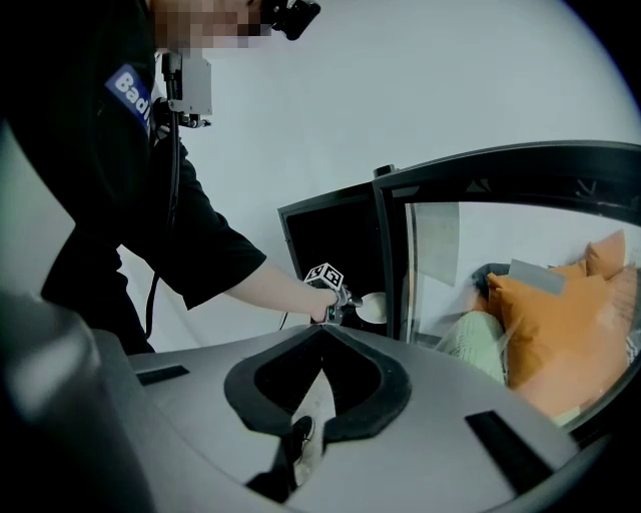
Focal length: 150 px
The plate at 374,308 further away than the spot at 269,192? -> No
